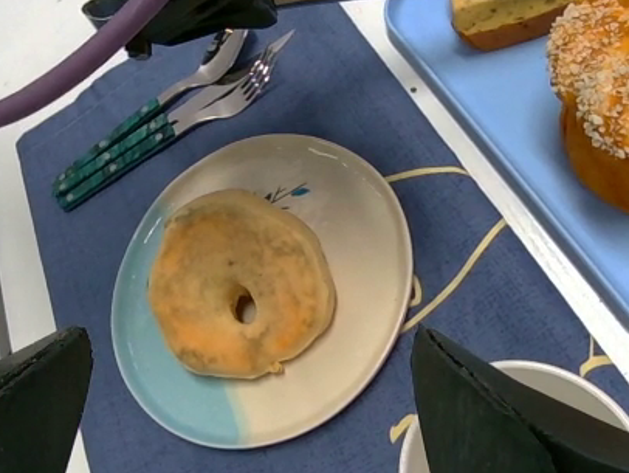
front-most of the surface at column 343, row 365, the surface at column 437, row 385: surface at column 437, row 385
depth to the surface at column 369, row 400 (centimeters): 33
distance from camera to the surface at column 146, row 306 (centimeters): 41
distance camera to the surface at column 332, row 372 (centimeters): 34
